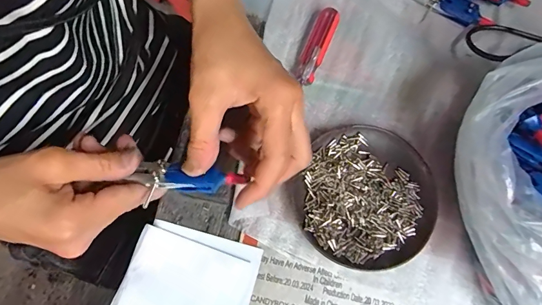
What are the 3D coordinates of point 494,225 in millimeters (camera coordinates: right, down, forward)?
(147, 48, 246)

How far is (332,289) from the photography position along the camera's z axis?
0.298 m

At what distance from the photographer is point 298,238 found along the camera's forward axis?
1.016 feet

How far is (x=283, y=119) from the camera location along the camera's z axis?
0.236m

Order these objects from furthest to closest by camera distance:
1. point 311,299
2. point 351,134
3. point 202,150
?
point 351,134 > point 311,299 > point 202,150

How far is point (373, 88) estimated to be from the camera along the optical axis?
0.352 meters

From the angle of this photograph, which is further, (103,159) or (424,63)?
(424,63)

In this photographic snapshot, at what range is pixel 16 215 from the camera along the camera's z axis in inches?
8.56

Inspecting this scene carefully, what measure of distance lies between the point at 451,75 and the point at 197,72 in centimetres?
24.2

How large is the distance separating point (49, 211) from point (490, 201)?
275 millimetres

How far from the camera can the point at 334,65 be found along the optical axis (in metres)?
0.363

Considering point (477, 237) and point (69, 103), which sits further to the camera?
point (69, 103)

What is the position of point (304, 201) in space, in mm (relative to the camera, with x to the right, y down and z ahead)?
(27, 40, 308)

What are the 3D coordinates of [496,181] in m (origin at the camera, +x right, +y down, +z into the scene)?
(0.144, 0.019, 0.239)

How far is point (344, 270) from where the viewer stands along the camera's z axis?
0.992 feet

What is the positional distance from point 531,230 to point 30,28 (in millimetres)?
329

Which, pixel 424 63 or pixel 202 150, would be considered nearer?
pixel 202 150

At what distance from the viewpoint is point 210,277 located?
0.980 feet

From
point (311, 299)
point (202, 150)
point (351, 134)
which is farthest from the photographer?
point (351, 134)

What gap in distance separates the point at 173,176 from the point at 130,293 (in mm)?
106

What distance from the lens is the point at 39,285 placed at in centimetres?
84.5

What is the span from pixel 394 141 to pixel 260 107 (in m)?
0.142

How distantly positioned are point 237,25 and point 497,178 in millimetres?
195
